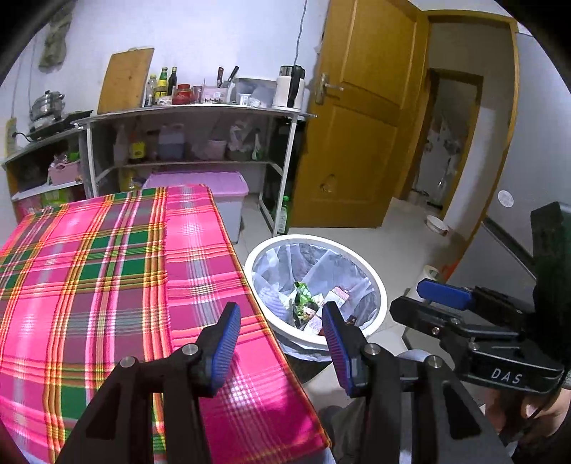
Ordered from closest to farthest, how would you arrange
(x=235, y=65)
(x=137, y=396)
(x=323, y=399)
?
(x=137, y=396), (x=323, y=399), (x=235, y=65)

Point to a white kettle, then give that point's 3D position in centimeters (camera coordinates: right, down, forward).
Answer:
(290,87), at (3.3, -72.5, 78.8)

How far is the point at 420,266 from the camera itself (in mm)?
1347

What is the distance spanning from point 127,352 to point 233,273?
0.559ft

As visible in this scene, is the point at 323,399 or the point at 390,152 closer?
the point at 323,399

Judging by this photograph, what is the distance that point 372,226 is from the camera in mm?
1642

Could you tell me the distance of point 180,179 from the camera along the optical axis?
102.7 cm

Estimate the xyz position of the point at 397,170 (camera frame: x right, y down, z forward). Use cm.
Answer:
(85.6, -59.4, 139.9)

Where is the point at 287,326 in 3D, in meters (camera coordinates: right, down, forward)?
(0.005, 0.097, 0.264)

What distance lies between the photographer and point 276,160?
124.9cm

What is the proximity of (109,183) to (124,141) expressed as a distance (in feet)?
0.856

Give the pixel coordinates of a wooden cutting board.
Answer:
[125, 80]

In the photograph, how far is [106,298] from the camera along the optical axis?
203 mm

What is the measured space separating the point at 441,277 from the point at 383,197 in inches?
33.88

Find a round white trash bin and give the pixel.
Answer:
[380, 289]

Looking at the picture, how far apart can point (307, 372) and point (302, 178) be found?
1.078 metres

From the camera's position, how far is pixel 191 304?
0.232m

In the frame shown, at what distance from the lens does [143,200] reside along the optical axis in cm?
41.5

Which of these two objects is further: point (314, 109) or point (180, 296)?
point (314, 109)

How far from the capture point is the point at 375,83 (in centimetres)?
95.3
